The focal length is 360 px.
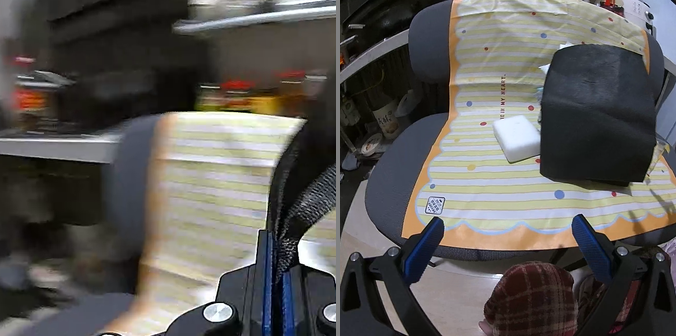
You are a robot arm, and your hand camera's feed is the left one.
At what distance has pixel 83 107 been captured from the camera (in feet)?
3.85

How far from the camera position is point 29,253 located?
1661 millimetres

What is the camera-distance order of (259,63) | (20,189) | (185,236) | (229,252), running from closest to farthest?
1. (229,252)
2. (185,236)
3. (259,63)
4. (20,189)

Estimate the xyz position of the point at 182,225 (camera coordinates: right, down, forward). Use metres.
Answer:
(0.025, 0.103, 0.639)

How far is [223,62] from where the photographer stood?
1077 millimetres

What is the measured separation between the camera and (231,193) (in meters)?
0.57

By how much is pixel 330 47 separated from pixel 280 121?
45.9cm

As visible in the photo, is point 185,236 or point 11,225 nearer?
point 185,236

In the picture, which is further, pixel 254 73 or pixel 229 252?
pixel 254 73

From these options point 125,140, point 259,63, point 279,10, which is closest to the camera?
point 125,140

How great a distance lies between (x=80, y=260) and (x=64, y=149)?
0.62 meters

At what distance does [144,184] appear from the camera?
2.301 feet

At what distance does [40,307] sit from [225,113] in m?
1.33

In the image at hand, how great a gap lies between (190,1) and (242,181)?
74.9 centimetres

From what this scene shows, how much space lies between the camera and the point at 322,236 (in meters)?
0.46

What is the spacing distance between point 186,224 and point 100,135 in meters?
0.44

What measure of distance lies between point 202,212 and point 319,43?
59.5 cm

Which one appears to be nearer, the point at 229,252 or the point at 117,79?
the point at 229,252

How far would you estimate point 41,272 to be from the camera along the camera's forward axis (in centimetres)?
151.6

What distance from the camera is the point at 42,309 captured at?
1472 millimetres

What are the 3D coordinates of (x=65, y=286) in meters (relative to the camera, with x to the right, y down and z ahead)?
(-0.461, 0.491, 1.428)

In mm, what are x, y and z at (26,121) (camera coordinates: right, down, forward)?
(-682, -203, 1585)

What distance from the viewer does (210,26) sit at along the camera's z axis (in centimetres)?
94.0
